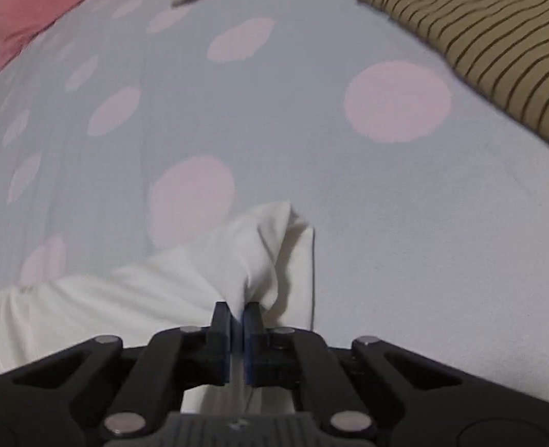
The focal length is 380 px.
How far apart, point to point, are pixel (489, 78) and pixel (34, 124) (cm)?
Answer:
53.2
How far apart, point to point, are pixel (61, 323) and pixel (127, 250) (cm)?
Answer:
7.0
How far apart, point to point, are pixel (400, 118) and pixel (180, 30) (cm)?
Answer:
30.4
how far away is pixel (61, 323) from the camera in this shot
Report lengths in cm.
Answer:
19.6
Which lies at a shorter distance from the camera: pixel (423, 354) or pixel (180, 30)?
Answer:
pixel (423, 354)
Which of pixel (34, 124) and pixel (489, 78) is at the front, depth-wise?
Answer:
pixel (489, 78)
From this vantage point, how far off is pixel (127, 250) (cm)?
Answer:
24.8
